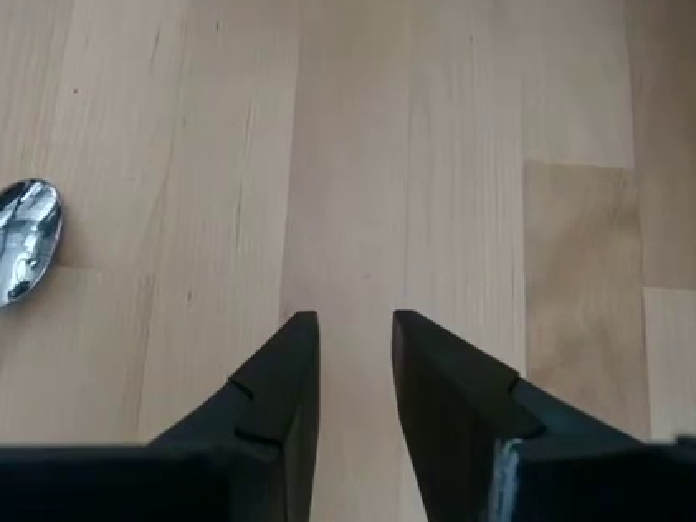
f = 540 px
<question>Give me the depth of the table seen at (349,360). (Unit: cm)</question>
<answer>About 19.8 cm.</answer>
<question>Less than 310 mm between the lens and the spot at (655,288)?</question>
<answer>Yes.</answer>
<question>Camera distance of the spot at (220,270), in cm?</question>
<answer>About 19.8 cm.</answer>
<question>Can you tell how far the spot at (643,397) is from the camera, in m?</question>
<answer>About 0.209 m.</answer>
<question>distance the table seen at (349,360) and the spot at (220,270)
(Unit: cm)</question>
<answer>About 5.8 cm.</answer>
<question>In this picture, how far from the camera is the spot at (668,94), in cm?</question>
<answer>About 23.6 cm.</answer>
